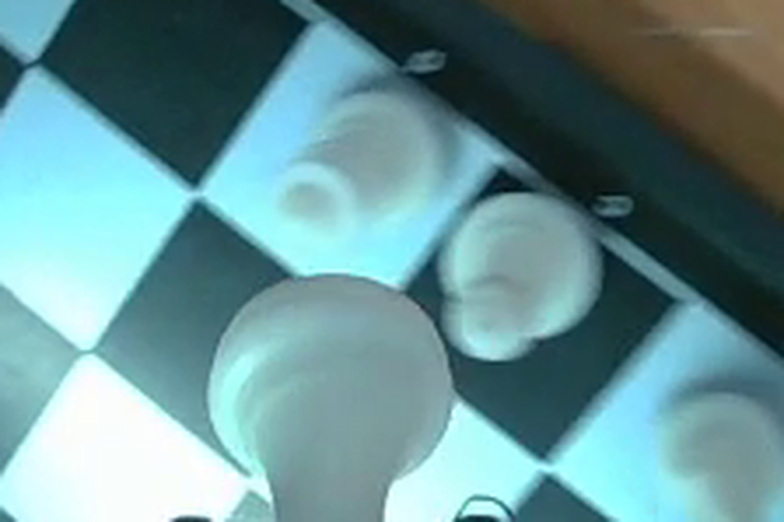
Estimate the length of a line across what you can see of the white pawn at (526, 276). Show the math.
Actual size ≈ 2.1 cm
Endpoints: (442, 276), (600, 276)
Apparent size = 600 - 442 = 158 px
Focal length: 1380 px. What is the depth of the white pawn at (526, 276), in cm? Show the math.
Distance from the camera = focal length * actual size / apparent size = 1380 * 2.1 / 158 = 18.3 cm
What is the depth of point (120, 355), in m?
0.21
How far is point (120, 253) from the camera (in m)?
0.20
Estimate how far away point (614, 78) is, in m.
0.20
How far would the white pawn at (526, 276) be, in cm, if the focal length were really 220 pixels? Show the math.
Distance from the camera = focal length * actual size / apparent size = 220 * 2.1 / 158 = 2.9 cm
